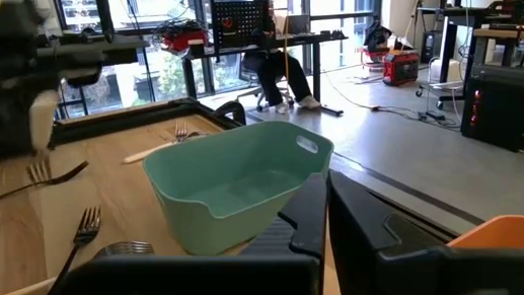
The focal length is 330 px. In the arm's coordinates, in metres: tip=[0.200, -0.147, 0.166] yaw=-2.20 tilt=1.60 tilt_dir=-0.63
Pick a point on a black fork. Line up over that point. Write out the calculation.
Black fork: pixel (89, 224)
Where the gripper would land: below the picture
Offset right in the picture ≈ -0.265 m
Offset up in the picture ≈ 0.241 m
Picture right, in the arm's axes = (cos(yaw), sin(yaw)) = (cos(-2.20), sin(-2.20)) = (-0.589, -0.808)
Picture up, in the arm's axes = (-sin(yaw), cos(yaw)) = (0.808, -0.589)
Move = offset right × picture right + offset up × picture up = -0.265 × (-0.589, -0.808) + 0.241 × (0.808, -0.589) = (0.351, 0.072) m
Goal = tip + move = (0.200, -0.147) + (0.351, 0.072) = (0.551, -0.075) m
Length of the move = √(0.351² + 0.072²) = 0.358 m
Lined up already (within 0.02 m)? 0.358 ≥ 0.02, so no
